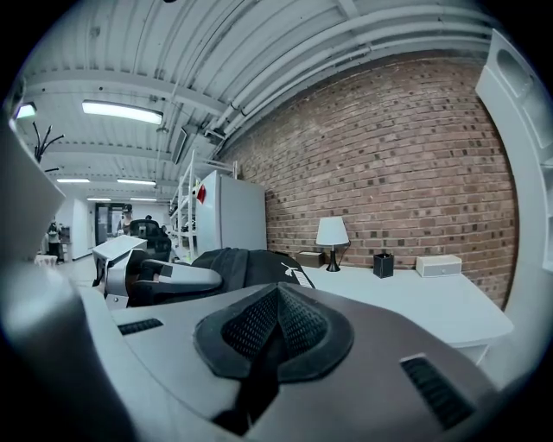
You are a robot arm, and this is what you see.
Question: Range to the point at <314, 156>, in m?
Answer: 1.056 metres.

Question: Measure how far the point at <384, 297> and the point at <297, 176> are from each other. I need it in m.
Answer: 1.083 metres.

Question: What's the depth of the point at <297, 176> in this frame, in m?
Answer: 1.169 metres.

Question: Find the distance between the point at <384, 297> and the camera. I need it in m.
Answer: 0.416 metres.

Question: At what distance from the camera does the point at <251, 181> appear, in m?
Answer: 1.629 metres.

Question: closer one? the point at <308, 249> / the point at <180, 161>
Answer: The point at <308, 249>.

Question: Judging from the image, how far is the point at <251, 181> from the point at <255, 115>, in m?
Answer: 1.015 metres.

